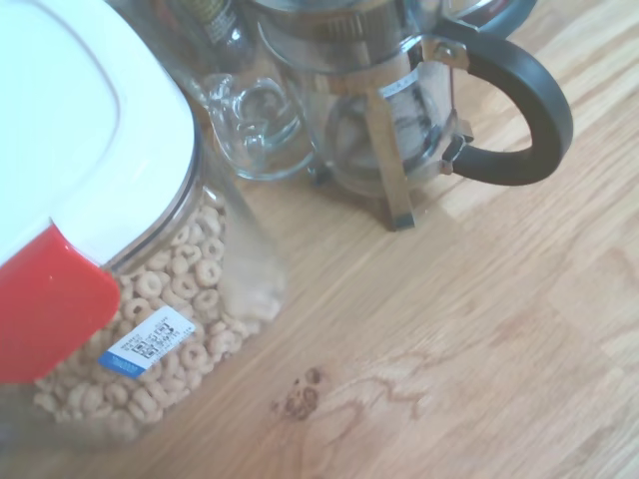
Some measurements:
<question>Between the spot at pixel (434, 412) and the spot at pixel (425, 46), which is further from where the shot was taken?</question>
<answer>the spot at pixel (434, 412)</answer>
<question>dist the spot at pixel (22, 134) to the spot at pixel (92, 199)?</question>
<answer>around 36 millimeters</answer>
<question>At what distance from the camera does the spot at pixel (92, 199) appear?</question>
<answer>around 167 millimeters</answer>
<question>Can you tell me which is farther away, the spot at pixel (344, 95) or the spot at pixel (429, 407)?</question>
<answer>the spot at pixel (429, 407)</answer>
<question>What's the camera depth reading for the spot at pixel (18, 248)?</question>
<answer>around 162 millimeters</answer>
